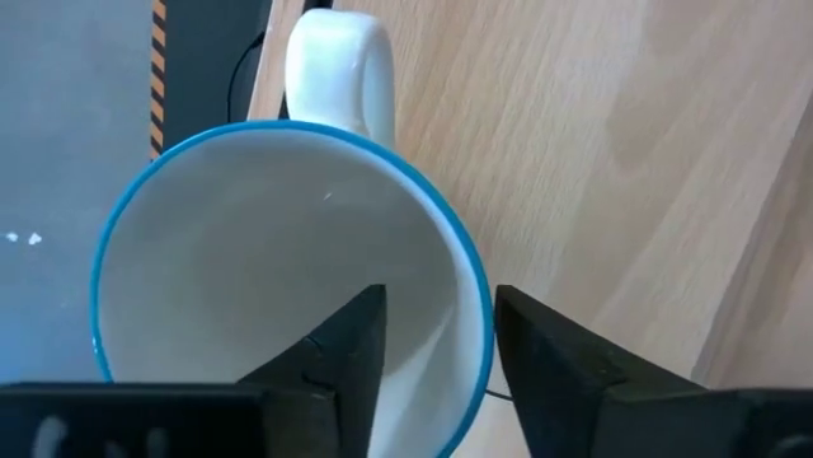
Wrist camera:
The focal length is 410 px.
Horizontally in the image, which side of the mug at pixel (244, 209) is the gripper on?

Right

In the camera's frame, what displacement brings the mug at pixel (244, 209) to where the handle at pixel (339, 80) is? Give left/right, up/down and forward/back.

Right: 2.9 cm, up: 2.6 cm, back: 2.0 cm

